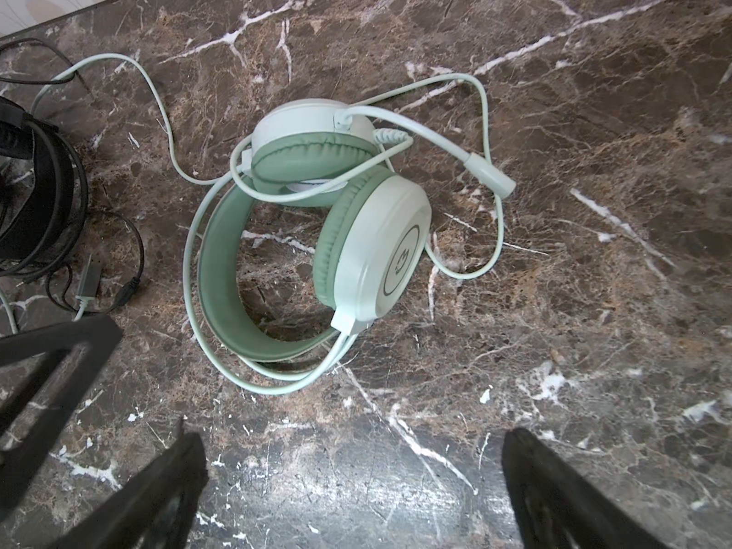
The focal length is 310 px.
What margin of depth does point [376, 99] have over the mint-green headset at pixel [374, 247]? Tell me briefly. 10.7 cm behind.
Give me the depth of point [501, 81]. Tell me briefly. 26.8 cm from the camera.
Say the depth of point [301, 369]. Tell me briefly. Estimated at 28.0 cm.
